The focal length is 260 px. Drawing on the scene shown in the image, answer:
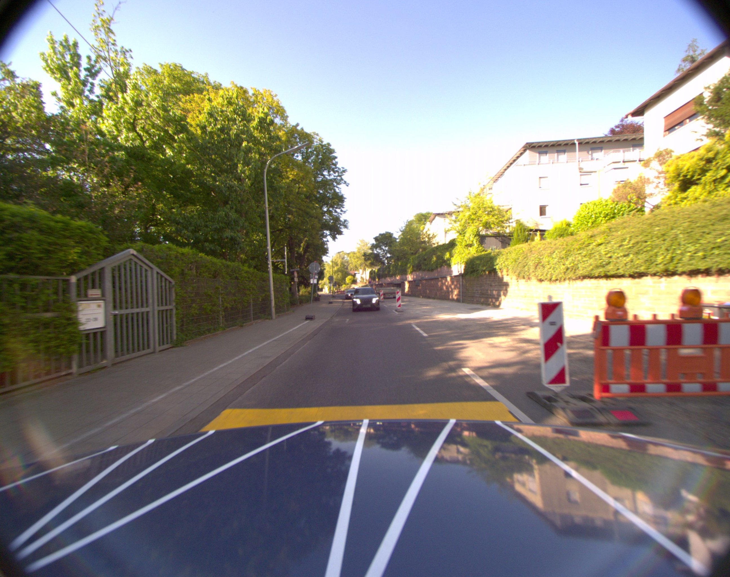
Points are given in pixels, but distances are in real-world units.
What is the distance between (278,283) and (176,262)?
8.76m

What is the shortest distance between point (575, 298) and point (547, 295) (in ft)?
5.24

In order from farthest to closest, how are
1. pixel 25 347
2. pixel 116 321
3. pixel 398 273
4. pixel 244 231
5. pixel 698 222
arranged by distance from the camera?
pixel 398 273
pixel 244 231
pixel 698 222
pixel 116 321
pixel 25 347

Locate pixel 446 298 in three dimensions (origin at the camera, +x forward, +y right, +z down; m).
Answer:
(24.56, 7.70, 0.68)

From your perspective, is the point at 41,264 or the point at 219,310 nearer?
the point at 41,264

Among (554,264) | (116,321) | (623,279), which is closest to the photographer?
(116,321)

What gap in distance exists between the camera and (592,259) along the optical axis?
8.83 meters

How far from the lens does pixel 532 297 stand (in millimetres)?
12313

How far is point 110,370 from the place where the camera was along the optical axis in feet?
16.5

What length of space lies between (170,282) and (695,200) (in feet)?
60.2

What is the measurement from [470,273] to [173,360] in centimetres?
1820

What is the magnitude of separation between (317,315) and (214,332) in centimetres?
768

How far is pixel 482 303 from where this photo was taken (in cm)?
1747

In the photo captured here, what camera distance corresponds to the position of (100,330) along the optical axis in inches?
191

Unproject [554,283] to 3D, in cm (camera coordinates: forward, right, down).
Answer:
(1065, 781, -34)

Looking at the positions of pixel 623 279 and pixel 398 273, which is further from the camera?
pixel 398 273

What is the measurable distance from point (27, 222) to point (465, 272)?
2054cm

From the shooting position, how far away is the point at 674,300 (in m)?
6.65

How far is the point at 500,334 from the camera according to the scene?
8285 millimetres

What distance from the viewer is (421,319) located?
12725 millimetres

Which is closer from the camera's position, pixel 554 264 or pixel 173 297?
pixel 173 297

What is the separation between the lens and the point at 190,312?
755 cm

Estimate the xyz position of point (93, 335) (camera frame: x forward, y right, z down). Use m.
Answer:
(4.73, -5.04, 0.82)
